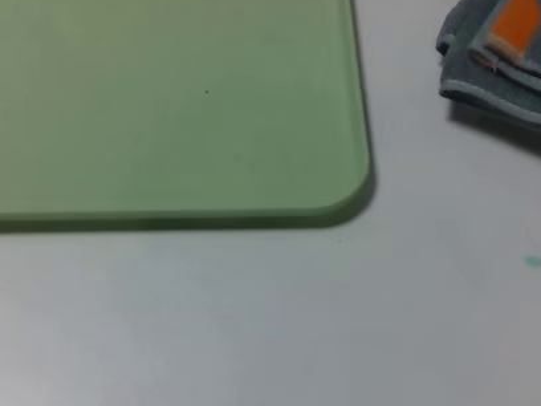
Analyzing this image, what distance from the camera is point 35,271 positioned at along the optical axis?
38.6cm

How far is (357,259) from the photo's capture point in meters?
0.396

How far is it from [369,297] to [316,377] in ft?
0.159

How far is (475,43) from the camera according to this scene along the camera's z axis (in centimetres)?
43.4

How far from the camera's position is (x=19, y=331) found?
36.9 cm

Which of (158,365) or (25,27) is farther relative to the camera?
(25,27)

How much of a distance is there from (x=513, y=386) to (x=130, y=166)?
216 millimetres

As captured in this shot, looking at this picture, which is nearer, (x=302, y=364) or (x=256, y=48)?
(x=302, y=364)

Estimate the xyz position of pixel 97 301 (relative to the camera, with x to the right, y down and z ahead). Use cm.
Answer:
(-8.2, 4.7, 37.9)

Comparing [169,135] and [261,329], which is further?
[169,135]

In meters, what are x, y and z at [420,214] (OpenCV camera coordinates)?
(0.077, 0.006, 0.412)

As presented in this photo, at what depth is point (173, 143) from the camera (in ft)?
1.405

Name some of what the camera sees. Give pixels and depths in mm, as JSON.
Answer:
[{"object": "tray", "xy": [113, 67], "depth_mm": 456}]

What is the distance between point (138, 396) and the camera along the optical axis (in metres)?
0.354

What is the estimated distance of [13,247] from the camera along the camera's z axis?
393mm

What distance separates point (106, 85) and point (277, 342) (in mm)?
178

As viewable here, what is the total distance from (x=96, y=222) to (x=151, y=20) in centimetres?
13.9

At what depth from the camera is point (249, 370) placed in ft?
1.189
